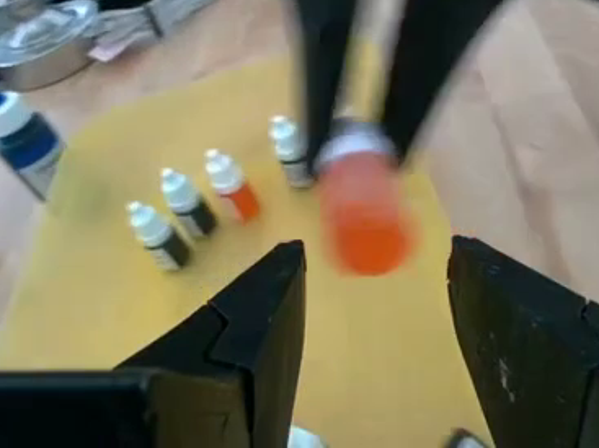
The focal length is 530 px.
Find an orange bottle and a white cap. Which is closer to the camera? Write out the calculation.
Orange bottle: at (364, 219), depth: about 11.5 cm
White cap: at (224, 170), depth: about 29.1 cm
Compare the depths: 11.5 < 29.1
Closer: orange bottle
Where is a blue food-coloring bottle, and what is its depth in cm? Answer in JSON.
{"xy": [28, 144], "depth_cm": 30.8}
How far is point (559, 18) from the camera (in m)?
0.373
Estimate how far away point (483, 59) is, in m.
0.363
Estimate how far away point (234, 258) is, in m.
0.297
